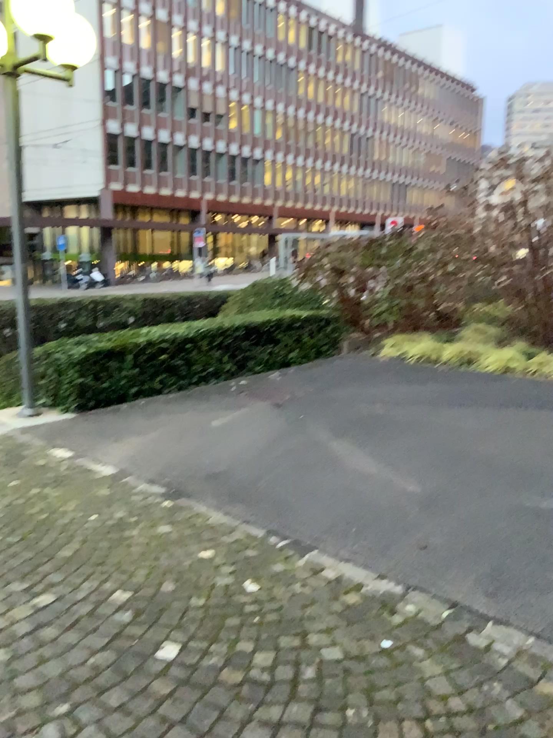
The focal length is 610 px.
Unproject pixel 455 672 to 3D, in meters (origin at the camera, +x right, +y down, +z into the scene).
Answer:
(0.67, 1.16, 2.28)

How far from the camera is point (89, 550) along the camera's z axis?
322 centimetres

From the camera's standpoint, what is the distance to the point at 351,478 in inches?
168

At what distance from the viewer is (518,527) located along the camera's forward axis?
349cm

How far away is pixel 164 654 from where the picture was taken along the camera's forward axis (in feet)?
7.76

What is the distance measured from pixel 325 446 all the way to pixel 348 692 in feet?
9.27

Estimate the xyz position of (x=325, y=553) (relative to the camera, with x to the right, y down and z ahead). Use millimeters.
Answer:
(261, 1004, 3193)

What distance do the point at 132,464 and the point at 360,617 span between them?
238cm

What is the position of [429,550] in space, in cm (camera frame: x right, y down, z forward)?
(81, 100, 323)

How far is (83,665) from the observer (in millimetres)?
2305

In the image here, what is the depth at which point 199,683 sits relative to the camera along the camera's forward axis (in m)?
2.21

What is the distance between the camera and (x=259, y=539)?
11.0 ft

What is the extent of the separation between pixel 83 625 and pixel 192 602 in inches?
18.3

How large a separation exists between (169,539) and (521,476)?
2533mm

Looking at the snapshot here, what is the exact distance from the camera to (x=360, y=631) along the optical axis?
99.3 inches

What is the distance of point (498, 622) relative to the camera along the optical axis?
260 cm

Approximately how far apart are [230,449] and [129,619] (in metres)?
2.31
